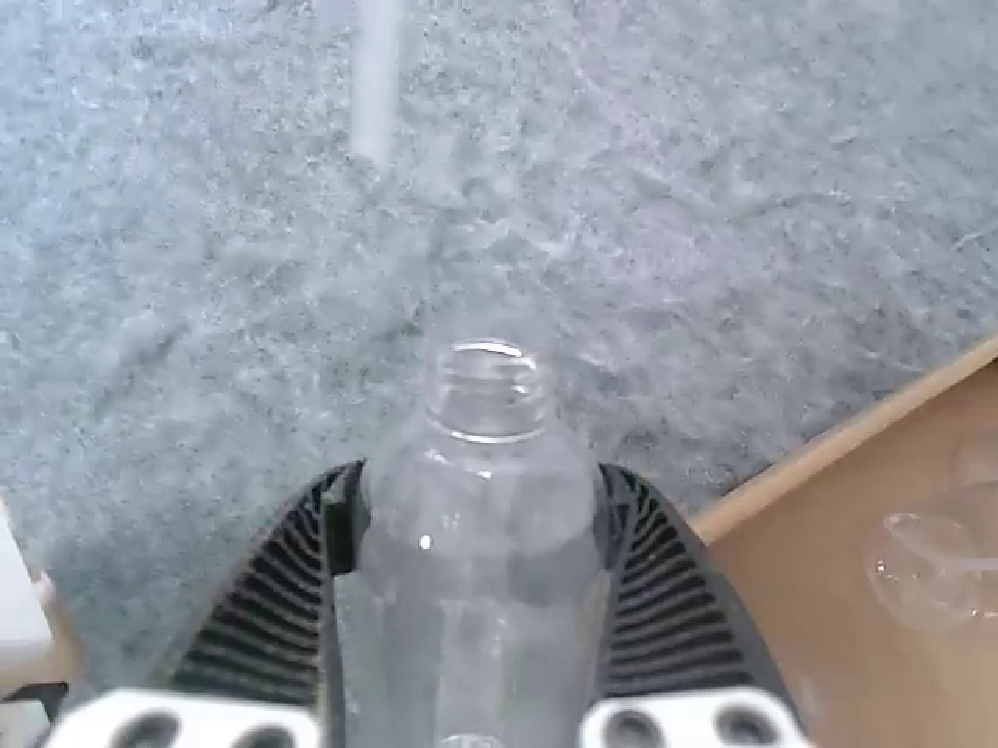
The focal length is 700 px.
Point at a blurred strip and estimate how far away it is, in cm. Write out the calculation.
Location: (376, 80)
Edge pixels: (353, 81), (398, 83)
Apparent span = sqrt((398 - 353)^2 + (83 - 81)^2) = 45 px
True span ≈ 1.7 cm
Distance from the camera = focal length * true span / apparent span = 700 * 1.7 / 45 = 26.4 cm
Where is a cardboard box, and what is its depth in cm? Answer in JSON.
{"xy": [811, 613], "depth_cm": 22.2}
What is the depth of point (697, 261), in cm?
25.5
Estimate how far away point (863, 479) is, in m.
0.237
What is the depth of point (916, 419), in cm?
24.5
